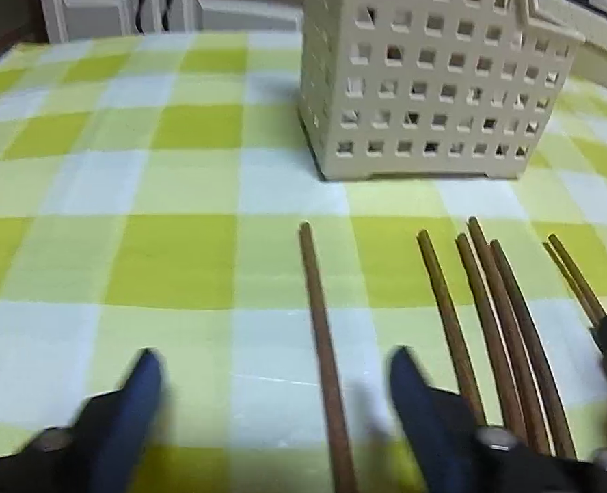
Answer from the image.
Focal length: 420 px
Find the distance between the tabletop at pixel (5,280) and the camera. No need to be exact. 0.17 m
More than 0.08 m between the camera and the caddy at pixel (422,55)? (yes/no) yes
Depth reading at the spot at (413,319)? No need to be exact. 0.18 m
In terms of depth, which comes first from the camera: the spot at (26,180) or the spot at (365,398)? the spot at (365,398)
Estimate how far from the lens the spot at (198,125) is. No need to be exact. 0.27 m
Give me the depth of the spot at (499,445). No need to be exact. 0.07 m
